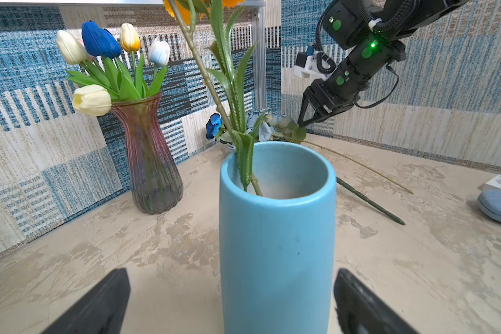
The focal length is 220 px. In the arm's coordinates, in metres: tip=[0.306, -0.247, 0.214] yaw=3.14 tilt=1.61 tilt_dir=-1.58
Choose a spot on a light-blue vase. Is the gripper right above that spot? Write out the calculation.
Light-blue vase: at (277, 237)
Going straight down, the gripper lands: below the image
Offset right in the image ≈ 0.026 m
Offset up in the image ≈ 0.022 m
Image right, in the arm's axes = (cos(yaw), sin(yaw)) = (cos(3.14), sin(3.14)) = (-1.000, 0.002)
Image up, in the arm's axes = (-sin(yaw), cos(yaw)) = (-0.002, -1.000)
Move = offset right × image right + offset up × image up = 0.026 × (-1.000, 0.002) + 0.022 × (-0.002, -1.000) = (-0.026, -0.022) m
Goal = tip + move = (0.306, -0.247) + (-0.026, -0.022) = (0.280, -0.269) m
Length of the move = √((-0.026)² + (-0.022)²) = 0.034 m
Lined up (within 0.02 m)? 0.034 ≥ 0.02, so no
